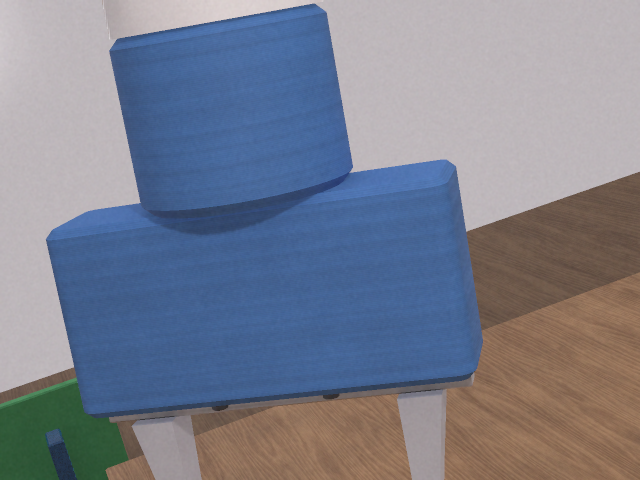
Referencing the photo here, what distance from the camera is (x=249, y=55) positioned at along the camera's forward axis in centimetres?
32.2

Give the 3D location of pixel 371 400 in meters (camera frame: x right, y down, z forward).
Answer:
(0.044, 0.137, 1.040)

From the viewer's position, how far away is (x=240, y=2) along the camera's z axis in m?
0.320

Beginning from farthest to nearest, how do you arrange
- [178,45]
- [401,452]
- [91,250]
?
[401,452] → [91,250] → [178,45]

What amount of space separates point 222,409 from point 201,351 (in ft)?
0.063

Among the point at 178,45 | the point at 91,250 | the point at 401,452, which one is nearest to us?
the point at 178,45

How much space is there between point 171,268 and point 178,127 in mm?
45

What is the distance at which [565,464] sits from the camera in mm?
833

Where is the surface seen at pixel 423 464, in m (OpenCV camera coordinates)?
(0.031, 0.066, 0.361)

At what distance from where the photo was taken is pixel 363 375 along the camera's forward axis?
1.136 ft

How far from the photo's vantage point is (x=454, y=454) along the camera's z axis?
89.5 cm

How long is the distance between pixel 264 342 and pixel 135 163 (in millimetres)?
63

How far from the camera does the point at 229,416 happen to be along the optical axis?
3.614 metres

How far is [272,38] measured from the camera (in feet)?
1.064

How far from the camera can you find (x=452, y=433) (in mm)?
931

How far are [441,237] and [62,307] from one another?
115 mm

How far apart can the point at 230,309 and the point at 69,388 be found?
2905 mm

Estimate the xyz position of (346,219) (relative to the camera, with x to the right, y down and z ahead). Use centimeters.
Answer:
(0.7, -0.6, 33.7)

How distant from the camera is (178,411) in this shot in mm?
375

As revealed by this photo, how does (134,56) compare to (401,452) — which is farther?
(401,452)

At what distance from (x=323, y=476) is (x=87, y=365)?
1.895 feet

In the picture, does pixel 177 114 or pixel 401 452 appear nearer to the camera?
pixel 177 114
